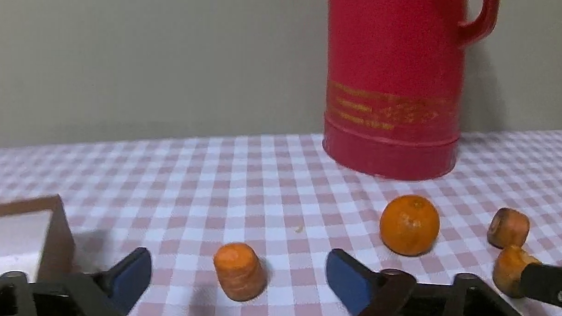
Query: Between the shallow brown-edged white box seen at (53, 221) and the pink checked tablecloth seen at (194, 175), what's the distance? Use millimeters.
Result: Around 162 mm.
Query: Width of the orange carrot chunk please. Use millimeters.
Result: Around 28 mm.
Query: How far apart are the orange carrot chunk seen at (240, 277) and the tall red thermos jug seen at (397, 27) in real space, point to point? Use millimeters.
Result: Around 233 mm.
